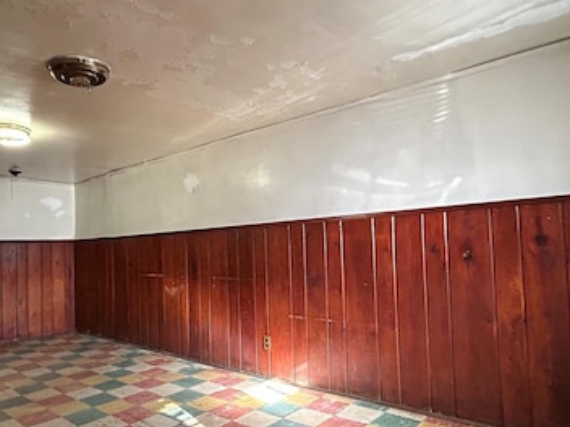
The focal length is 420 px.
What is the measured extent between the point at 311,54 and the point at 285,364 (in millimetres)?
2854

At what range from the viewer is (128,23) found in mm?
2253

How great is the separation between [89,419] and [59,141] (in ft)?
9.81

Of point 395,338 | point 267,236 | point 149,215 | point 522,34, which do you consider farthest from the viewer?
point 149,215

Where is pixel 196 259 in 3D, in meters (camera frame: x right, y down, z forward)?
(-1.12, 0.58, 5.02)

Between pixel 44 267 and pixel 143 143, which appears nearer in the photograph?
pixel 143 143

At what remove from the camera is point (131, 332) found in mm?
5798

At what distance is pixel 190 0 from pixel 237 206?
2.76 metres

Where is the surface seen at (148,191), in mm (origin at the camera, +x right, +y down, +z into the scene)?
(-1972, -303, 5703)

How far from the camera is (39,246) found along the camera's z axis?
21.0 ft

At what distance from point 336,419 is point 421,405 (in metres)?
0.69

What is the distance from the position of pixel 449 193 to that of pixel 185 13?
2.32 meters

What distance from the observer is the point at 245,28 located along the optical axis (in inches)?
95.9

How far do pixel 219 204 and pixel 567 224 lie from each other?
124 inches

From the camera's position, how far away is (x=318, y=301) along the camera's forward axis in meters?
3.97

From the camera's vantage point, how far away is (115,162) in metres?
5.61

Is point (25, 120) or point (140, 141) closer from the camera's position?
point (25, 120)

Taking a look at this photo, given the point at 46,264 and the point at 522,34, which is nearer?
the point at 522,34

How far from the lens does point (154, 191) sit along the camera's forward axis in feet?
18.4

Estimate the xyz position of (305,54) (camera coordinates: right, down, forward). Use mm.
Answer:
(99, -1039, 2862)

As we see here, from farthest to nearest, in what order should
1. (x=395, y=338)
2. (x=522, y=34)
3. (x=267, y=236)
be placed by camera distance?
(x=267, y=236)
(x=395, y=338)
(x=522, y=34)

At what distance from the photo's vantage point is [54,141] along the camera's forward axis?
4390mm

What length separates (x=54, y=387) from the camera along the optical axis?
379 cm
